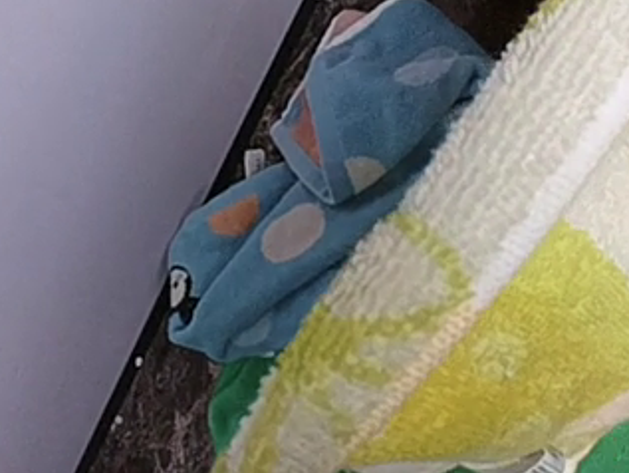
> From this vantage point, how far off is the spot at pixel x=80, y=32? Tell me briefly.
The estimated depth of the spot at pixel x=80, y=32 from the camera is 16.2 in.
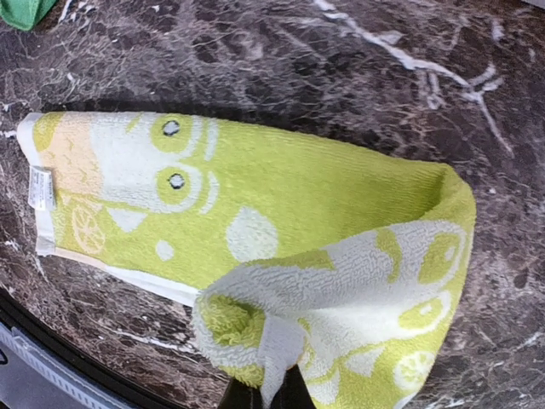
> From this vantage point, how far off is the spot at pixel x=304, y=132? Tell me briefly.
The estimated depth of the spot at pixel x=304, y=132 from the camera is 6.0 in.
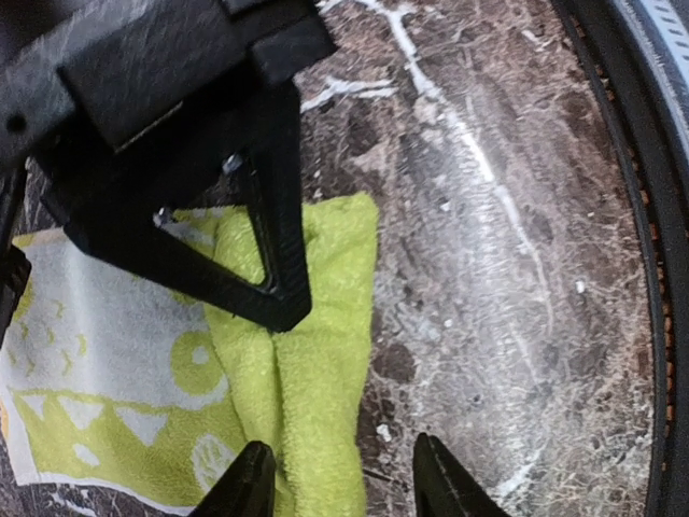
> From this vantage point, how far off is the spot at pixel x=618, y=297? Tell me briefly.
The estimated depth of the spot at pixel x=618, y=297 from the camera is 5.3 in.
